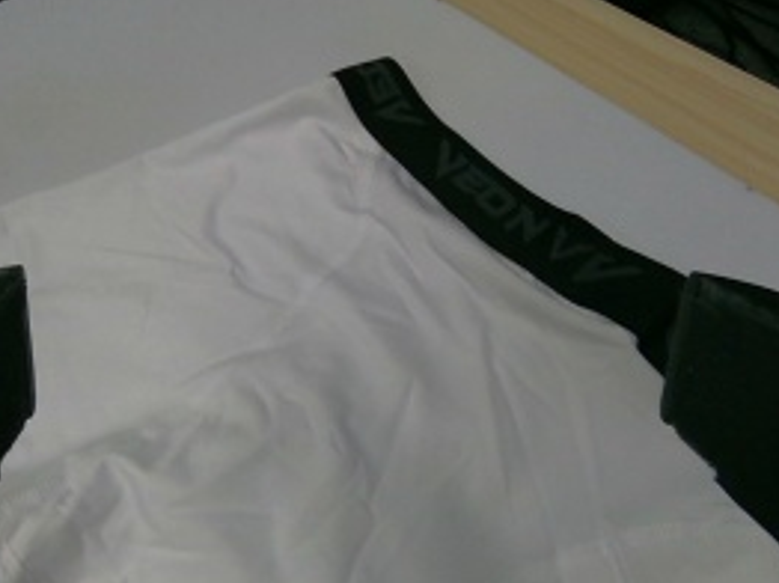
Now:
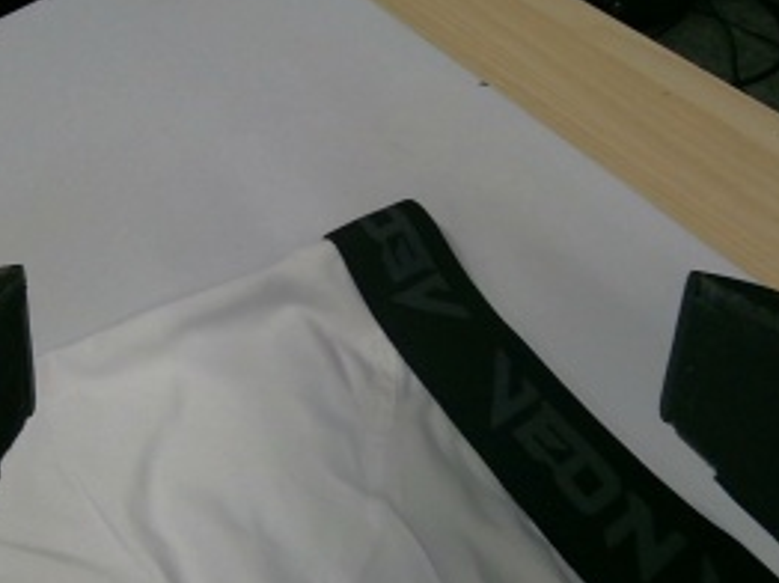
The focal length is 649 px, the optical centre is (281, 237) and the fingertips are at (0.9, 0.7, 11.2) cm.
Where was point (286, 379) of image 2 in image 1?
[307, 159]
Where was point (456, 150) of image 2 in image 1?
[418, 35]
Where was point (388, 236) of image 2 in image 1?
[371, 75]
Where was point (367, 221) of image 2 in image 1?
[358, 66]
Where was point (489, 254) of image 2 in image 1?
[439, 92]
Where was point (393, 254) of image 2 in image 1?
[375, 86]
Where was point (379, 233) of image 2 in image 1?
[365, 73]
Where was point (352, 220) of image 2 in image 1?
[348, 66]
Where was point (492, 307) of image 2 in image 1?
[440, 119]
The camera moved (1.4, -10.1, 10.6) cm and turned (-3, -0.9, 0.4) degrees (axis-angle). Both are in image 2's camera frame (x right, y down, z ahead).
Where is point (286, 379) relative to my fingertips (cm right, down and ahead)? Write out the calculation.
Same point in image 1: (307, 159)
Lens distortion: small
With the camera's turn undone = (307, 159) rotated by (3, 0.9, -0.4) degrees = (317, 124)
Shift in y = 124 - 379 = -255 px
Pixels from centre = 124 - 237 = -113 px
Depth = (focal length * move down - pixels from centre * move ahead) / shift = (649 * (-10.1) - (-113) * 10.6) / (-255) = (-6554.9 - (-1197.8)) / (-255) = -5357.1 / (-255) = 21.0 cm
Right of the camera = (x - centre x) * depth / focal length = (286 - 281) * 21.0 / 649 = 0.2 cm
Down from the camera = (y - centre y) * depth / focal length = (379 - 237) * 21.0 / 649 = 4.6 cm
Offset = (right, down, depth) - fingertips = (0.2, 4.6, 21.0) - (0.9, 0.7, 11.2) = (-0.7, 3.9, 9.8) cm
Is that point where the fingertips would close? no
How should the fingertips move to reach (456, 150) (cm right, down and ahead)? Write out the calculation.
Same point in image 1: (418, 35)
Lens distortion: small
With the camera's turn undone = (418, 35) rotated by (3, 0.9, -0.4) degrees = (430, -5)
Shift in y = -5 - 150 = -155 px
Pixels from centre = -5 - 237 = -242 px
Depth = (focal length * move down - pixels from centre * move ahead) / shift = (649 * (-10.1) - (-242) * 10.6) / (-155) = (-6554.9 - (-2565.2)) / (-155) = -3989.7 / (-155) = 25.7 cm
Right of the camera = (x - centre x) * depth / focal length = (456 - 281) * 25.7 / 649 = 6.9 cm
Down from the camera = (y - centre y) * depth / focal length = (150 - 237) * 25.7 / 649 = -3.4 cm
Offset = (right, down, depth) - fingertips = (6.9, -3.4, 25.7) - (0.9, 0.7, 11.2) = (6.0, -4.1, 14.5) cm
Is that point where the fingertips would close? no
